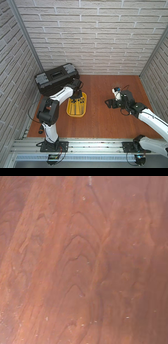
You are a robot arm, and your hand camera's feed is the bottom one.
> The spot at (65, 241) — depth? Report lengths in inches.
around 11.9 in
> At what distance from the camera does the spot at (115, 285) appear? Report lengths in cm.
around 27.6 cm
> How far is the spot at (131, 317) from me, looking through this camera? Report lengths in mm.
around 261 mm
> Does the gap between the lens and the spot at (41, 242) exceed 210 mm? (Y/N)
Y
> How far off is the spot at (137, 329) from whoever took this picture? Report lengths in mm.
around 256 mm
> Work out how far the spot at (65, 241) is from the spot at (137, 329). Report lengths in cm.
around 15.0 cm
